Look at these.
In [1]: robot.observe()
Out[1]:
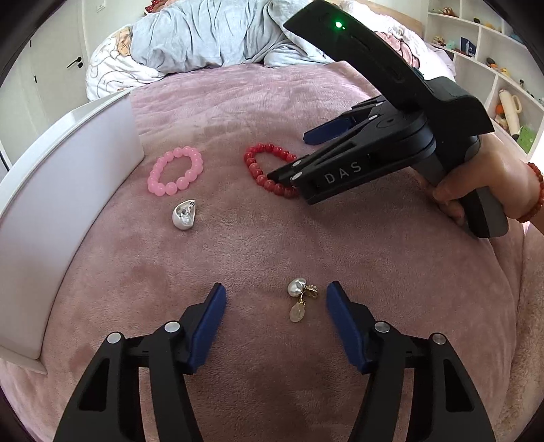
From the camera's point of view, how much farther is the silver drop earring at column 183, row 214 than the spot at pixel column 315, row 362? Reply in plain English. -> It's 0.057 meters deeper.
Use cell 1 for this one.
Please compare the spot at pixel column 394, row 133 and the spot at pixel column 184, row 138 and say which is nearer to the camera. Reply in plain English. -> The spot at pixel column 394, row 133.
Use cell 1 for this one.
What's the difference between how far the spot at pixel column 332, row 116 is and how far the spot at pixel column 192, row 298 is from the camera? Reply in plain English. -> by 0.118 meters
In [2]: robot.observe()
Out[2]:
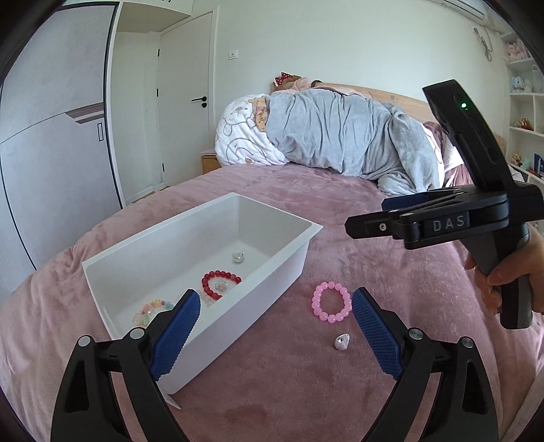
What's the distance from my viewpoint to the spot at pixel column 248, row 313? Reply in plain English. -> I'd say 0.224 meters.
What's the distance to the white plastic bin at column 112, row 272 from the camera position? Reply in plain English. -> Approximately 0.213 meters.
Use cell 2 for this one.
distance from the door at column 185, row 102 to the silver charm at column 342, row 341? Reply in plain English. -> Best guess: 2.285 meters.
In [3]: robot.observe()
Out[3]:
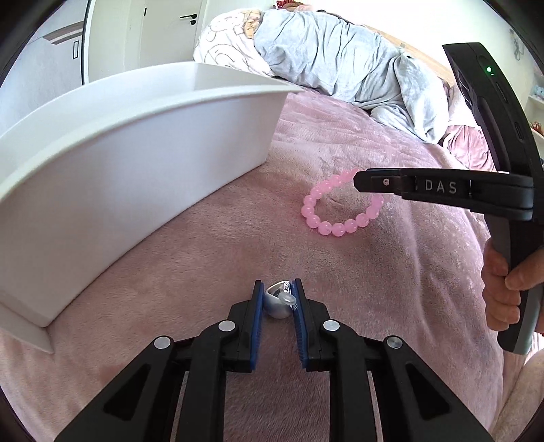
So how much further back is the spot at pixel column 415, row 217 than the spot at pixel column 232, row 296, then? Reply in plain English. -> The spot at pixel column 415, row 217 sits 0.095 meters further back.
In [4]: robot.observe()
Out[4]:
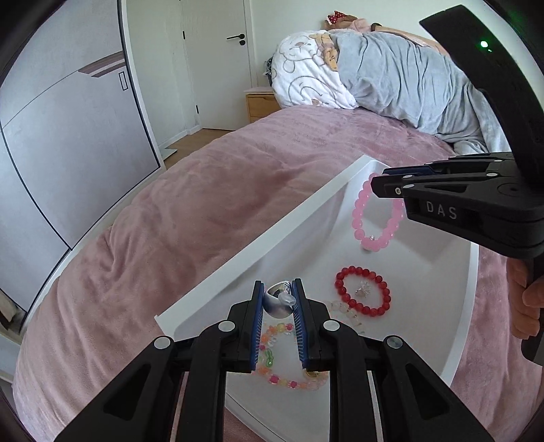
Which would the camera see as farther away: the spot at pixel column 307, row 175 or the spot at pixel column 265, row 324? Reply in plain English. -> Looks like the spot at pixel column 307, row 175.
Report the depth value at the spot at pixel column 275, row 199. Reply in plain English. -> Roughly 0.327 meters from the viewpoint.
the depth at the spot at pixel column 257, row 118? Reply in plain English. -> Close to 1.274 meters.
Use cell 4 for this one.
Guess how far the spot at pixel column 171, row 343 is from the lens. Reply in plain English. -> It's 0.062 meters away.
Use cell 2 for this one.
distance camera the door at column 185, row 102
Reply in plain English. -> The depth is 1.671 meters.
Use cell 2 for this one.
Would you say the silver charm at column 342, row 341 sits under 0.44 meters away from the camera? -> Yes
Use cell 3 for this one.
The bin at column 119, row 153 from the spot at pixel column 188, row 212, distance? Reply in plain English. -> It's about 0.089 meters.
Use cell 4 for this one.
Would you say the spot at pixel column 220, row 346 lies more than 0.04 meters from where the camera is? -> Yes
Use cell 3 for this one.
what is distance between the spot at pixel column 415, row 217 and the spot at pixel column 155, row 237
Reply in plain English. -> About 0.275 meters, straight-line.
